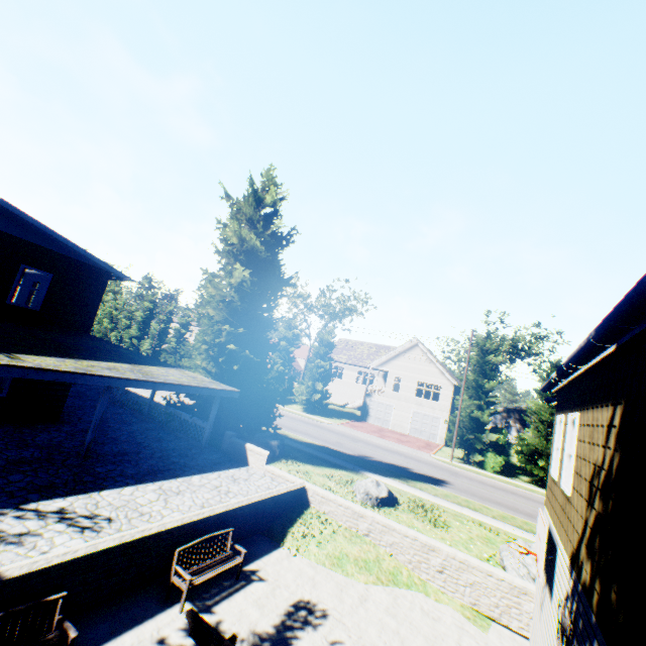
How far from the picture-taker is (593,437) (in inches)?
204

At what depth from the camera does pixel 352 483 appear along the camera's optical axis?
1550 cm

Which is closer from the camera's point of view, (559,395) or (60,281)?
(559,395)

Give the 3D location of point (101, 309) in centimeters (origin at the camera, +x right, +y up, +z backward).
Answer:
(-4669, 287, -6806)

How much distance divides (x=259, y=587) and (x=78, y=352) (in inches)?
387

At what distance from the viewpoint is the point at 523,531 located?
1425 centimetres

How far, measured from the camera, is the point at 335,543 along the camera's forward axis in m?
10.8

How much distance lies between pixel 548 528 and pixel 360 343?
45.3m

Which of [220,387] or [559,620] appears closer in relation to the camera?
[559,620]

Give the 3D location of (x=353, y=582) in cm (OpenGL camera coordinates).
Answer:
(90, -762, -947)

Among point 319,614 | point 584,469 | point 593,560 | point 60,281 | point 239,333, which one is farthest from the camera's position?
point 239,333

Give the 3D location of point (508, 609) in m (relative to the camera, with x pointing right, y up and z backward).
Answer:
(5.21, -8.05, -9.09)

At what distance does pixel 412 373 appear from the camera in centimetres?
3875

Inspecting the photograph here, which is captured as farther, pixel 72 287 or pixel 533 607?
pixel 72 287

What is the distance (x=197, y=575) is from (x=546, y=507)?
9244 millimetres

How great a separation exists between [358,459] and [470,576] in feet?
36.0

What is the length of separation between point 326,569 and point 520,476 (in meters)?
26.9

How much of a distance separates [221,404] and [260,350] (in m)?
3.54

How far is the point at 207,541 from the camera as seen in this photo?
29.0 feet

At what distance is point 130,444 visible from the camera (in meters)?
13.5

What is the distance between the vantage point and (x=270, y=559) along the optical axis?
9609 millimetres

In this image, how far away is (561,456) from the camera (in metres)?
7.70

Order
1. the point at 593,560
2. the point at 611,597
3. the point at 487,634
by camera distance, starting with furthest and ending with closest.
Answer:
the point at 487,634, the point at 593,560, the point at 611,597
